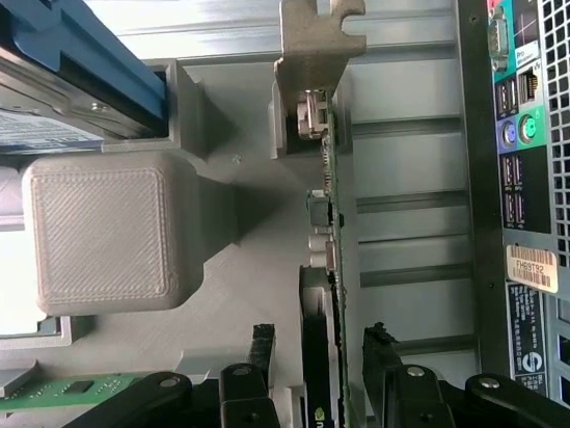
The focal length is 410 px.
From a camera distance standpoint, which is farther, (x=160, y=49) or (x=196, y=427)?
(x=160, y=49)

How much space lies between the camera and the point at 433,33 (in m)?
0.214

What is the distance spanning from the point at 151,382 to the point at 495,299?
174 millimetres

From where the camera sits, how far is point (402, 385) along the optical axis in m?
0.097

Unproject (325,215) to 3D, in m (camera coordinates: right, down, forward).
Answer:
(0.014, 0.001, 0.137)

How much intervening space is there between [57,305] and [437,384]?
0.084 metres

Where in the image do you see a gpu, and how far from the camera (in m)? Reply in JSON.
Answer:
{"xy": [321, 302], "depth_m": 0.139}

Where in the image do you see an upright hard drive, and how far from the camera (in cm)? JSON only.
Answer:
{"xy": [33, 114], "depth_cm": 12.9}

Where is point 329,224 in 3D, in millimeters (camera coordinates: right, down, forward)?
(15, 4, 136)

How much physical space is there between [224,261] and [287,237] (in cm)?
3.5

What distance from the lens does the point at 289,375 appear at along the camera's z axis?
21.6 cm

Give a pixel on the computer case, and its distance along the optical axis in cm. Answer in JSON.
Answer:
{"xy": [562, 114], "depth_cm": 15.1}

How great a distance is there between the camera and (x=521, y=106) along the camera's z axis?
17.5 cm

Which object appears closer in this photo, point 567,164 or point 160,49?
point 567,164

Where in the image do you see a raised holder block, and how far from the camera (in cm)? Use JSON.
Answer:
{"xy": [106, 228], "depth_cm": 7.2}

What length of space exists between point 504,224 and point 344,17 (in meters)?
0.152

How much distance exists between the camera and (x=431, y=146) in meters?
0.216

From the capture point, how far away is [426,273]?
218 mm

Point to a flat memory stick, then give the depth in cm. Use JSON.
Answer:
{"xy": [45, 390], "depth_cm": 20.1}

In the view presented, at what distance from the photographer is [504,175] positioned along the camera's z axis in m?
0.194

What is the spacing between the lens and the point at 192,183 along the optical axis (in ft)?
0.270

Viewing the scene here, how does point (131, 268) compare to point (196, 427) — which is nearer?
point (131, 268)
